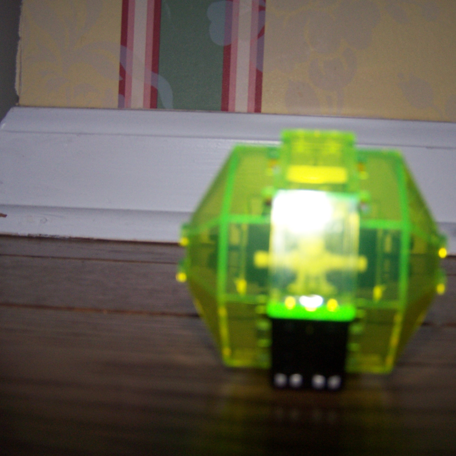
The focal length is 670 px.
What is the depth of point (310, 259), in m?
0.126
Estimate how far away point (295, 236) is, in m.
0.126
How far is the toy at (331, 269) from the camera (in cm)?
15.2
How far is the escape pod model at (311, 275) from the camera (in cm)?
15.2
